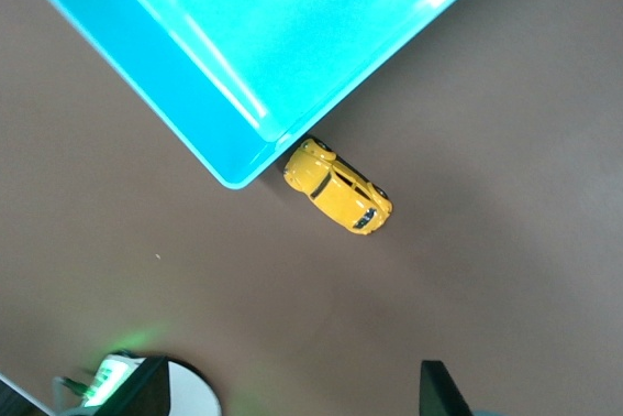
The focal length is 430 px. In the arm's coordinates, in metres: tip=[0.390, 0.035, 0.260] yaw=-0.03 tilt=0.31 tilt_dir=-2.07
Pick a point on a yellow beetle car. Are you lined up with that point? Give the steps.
Yellow beetle car: at (356, 204)
Going straight down, the gripper lands at: (347, 199)
Gap right in the picture ≈ 0.007 m
Gap up in the picture ≈ -0.005 m
Picture right, in the arm's axes = (cos(yaw), sin(yaw)) = (cos(-0.03), sin(-0.03)) = (1.000, -0.030)
Picture up, in the arm's axes = (-sin(yaw), cos(yaw)) = (0.030, 1.000)
Move = gap right · picture right + gap up · picture up = 0.007 · (1.000, -0.030) + (-0.005) · (0.030, 1.000) = (0.007, -0.005) m
New position = tip + move = (0.390, 0.035) + (0.007, -0.005) = (0.397, 0.030) m
Length of the move = √(0.007² + (-0.005)²) = 0.009 m
Lined up (within 0.02 m)? 0.009 < 0.02, so yes
